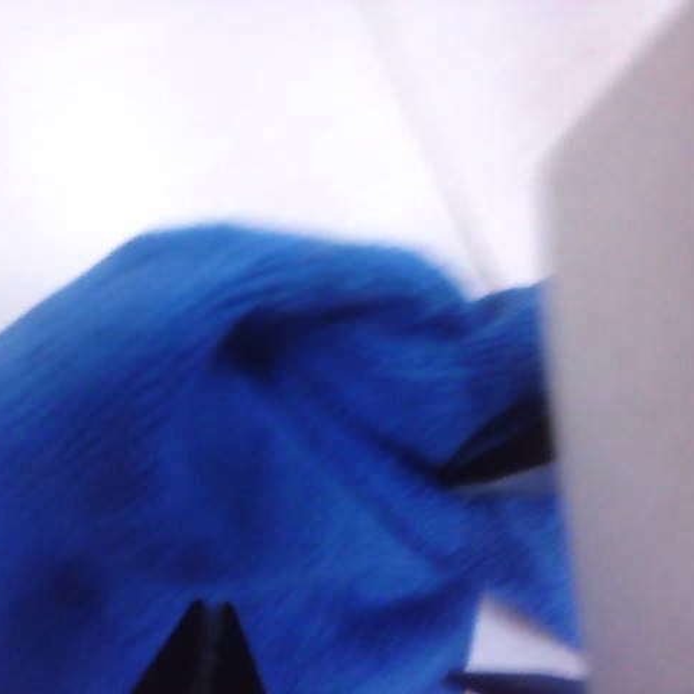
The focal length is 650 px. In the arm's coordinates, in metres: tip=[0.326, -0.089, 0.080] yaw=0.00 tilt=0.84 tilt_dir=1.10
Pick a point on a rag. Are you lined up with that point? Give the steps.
Rag: pixel (162, 477)
Spot straight below the gripper: (133, 578)
Error right in the image ≈ 0.003 m
Error up in the image ≈ 0.020 m
Image right, in the arm's axes = (cos(yaw), sin(yaw)) = (cos(0.00), sin(0.00)) = (1.000, 0.000)
Image up, in the arm's axes = (-sin(yaw), cos(yaw)) = (0.000, 1.000)
Move = error right × image right + error up × image up = 0.003 × (1.000, 0.000) + 0.020 × (0.000, 1.000) = (0.003, 0.020) m
Goal = tip + move = (0.326, -0.089) + (0.003, 0.020) = (0.329, -0.069) m
Length of the move = √(0.003² + 0.020²) = 0.02022 m
Lined up (within 0.02 m)? 0.02022 ≥ 0.02, so no
